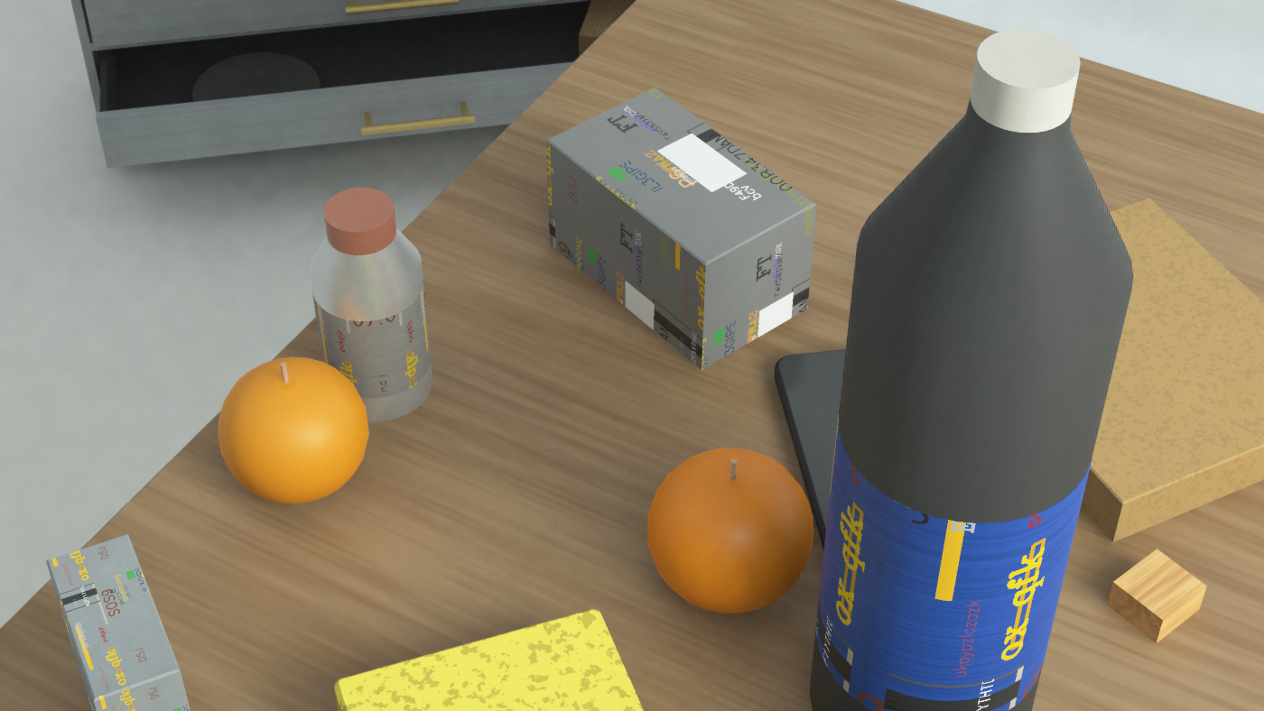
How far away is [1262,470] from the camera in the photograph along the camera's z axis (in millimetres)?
880

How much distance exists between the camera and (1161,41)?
1.138 m

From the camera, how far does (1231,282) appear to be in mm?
942

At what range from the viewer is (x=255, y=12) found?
2380 millimetres

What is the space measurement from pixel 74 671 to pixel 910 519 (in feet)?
1.167

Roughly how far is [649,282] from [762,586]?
193mm

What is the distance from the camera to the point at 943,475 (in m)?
0.650

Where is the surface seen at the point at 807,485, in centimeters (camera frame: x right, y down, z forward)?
(7.7, 5.7, 87.5)

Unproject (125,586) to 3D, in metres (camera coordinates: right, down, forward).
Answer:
(-0.184, 0.084, 0.727)

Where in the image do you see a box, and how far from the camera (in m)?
(680, 226), 0.908 m

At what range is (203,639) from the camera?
0.821m

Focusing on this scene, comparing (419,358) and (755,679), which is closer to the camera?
(755,679)

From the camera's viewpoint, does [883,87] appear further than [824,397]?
Yes

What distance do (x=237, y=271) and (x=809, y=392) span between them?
61.40 inches

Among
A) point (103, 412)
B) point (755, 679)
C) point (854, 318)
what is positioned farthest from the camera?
point (103, 412)

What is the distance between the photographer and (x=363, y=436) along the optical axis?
0.858 meters

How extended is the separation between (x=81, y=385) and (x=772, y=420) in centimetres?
148.1

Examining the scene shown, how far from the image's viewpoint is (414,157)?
252.6cm
